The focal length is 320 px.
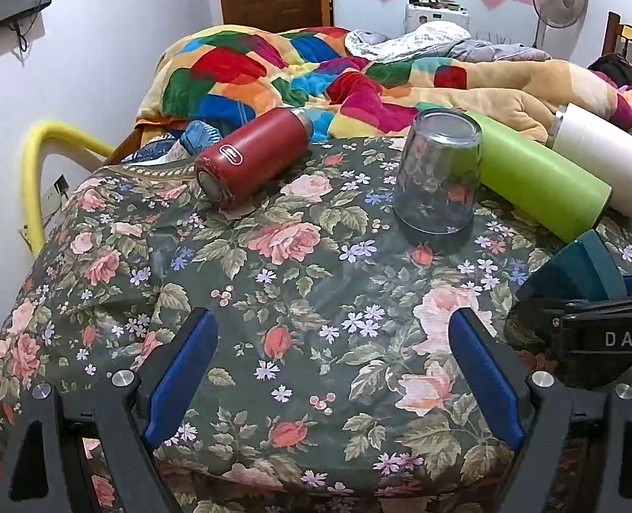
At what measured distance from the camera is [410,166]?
0.228 m

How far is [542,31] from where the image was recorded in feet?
3.922

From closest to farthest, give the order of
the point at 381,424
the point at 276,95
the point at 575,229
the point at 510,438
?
the point at 510,438
the point at 381,424
the point at 575,229
the point at 276,95

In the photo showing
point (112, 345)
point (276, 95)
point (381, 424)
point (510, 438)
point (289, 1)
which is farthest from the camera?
point (289, 1)

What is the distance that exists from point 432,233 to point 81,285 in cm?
36.0

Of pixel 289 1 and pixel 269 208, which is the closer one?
pixel 269 208

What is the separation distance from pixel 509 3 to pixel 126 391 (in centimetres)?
245.7

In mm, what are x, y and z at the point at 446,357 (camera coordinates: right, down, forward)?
(80, 65, 185)

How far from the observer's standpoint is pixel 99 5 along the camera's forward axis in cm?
89.2

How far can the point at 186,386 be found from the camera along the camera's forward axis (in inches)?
3.35

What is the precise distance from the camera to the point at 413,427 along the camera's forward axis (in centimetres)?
16.1

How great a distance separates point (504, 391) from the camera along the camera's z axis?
6.8 cm

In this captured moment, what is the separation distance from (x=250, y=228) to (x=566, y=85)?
724 millimetres

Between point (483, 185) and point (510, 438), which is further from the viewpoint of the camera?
point (483, 185)

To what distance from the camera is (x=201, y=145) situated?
54.5 cm

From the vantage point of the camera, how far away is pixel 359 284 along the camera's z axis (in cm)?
22.8

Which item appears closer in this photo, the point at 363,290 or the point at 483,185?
the point at 363,290

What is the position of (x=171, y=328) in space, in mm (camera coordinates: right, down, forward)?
(-106, 55, 216)

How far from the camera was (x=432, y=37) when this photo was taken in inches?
30.01

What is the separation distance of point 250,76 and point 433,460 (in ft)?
2.358

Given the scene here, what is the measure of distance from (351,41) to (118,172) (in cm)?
79.6

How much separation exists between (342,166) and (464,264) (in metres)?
0.158

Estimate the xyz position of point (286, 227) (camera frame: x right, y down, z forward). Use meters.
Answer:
(-0.025, -0.024, 0.272)
